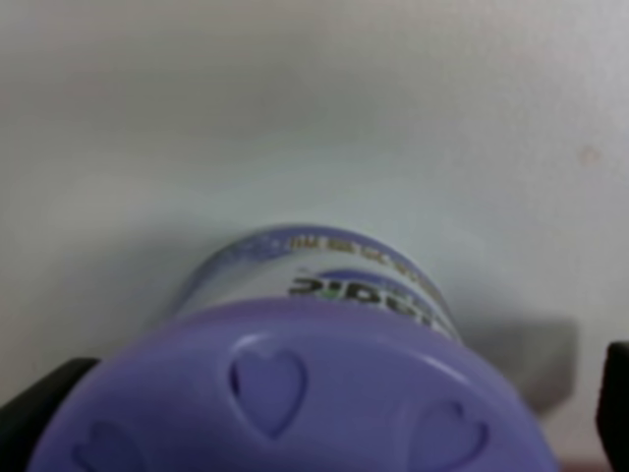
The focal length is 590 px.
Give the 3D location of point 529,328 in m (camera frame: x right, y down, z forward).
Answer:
(0.043, 0.018, 0.123)

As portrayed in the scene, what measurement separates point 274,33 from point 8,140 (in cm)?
5.6

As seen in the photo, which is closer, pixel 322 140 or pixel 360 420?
pixel 360 420

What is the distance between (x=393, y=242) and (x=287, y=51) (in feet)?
0.137

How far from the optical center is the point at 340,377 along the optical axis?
6.9 cm

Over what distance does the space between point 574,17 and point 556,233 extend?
0.130 feet

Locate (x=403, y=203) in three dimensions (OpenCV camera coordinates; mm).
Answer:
(16, -7, 117)

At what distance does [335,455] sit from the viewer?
0.071 meters

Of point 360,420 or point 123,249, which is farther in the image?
point 123,249

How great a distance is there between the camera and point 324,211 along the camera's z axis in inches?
4.66

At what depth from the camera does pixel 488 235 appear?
0.387 ft

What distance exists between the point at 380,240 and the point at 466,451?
5.4 cm

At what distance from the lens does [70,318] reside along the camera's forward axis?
0.127 m

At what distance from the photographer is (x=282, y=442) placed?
0.071m

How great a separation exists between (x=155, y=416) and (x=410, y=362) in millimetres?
30

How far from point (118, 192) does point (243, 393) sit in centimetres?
6.4

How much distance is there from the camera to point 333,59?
110 millimetres

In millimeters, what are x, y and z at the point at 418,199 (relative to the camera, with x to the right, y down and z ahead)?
(19, -8, 117)

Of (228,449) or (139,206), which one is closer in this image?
(228,449)

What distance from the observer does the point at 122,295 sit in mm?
126

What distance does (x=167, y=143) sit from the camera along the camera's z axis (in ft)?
0.380
